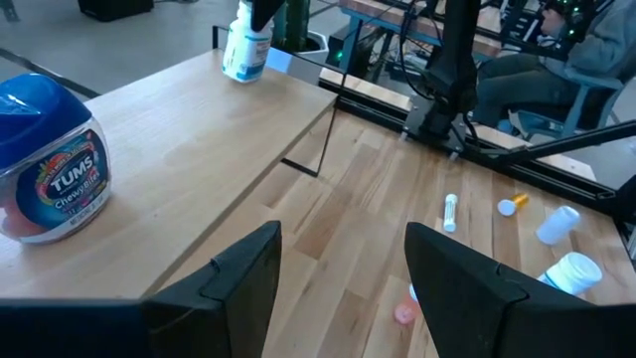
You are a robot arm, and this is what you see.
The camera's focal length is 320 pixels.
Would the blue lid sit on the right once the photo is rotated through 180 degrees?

Yes

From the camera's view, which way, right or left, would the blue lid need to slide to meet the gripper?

Right

